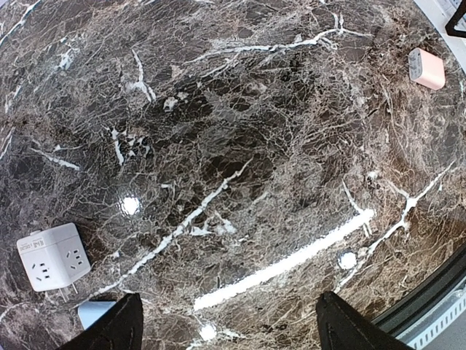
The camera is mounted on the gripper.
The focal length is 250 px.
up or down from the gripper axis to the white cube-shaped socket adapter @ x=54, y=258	down
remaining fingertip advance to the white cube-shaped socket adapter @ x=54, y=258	3.0 inches
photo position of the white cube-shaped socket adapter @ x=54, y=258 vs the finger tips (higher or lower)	higher
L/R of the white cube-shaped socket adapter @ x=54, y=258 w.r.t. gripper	left
